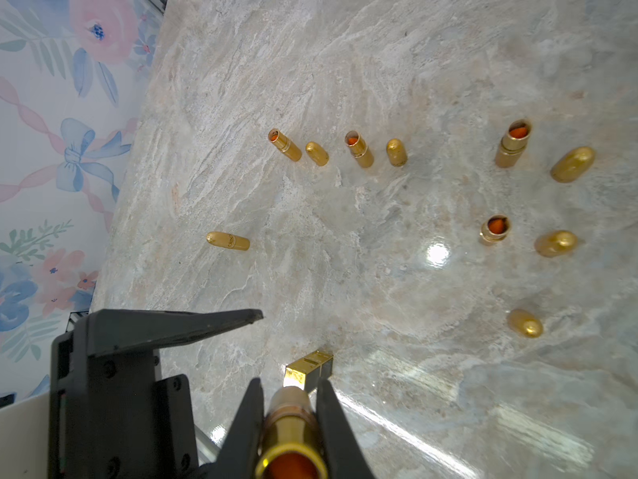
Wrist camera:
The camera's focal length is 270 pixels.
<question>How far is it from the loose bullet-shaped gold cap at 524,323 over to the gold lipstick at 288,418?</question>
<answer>227 mm</answer>
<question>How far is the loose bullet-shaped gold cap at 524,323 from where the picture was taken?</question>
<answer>226 mm</answer>
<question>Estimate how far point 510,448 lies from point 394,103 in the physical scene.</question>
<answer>339 mm</answer>
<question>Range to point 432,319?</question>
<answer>284 mm</answer>
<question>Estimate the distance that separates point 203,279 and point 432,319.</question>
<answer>335 mm</answer>
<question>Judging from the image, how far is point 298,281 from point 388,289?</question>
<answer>115 mm</answer>
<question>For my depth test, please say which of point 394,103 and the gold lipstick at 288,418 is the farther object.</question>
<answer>point 394,103</answer>
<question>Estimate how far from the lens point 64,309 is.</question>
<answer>563 mm</answer>
